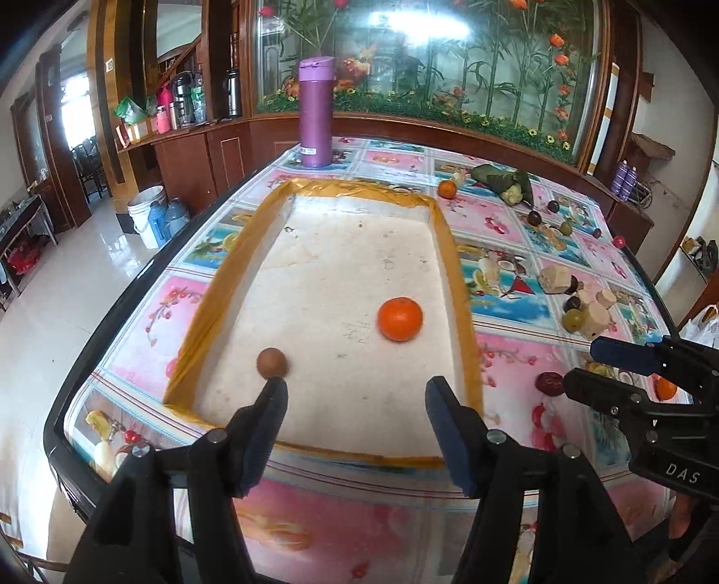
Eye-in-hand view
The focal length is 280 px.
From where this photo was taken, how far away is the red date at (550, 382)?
roughly 17.6 cm

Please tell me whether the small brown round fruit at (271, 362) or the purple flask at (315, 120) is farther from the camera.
the purple flask

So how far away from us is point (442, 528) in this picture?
roughly 11.8 cm

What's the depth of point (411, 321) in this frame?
roughly 19.6 cm

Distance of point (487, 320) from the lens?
roughly 23.3 cm

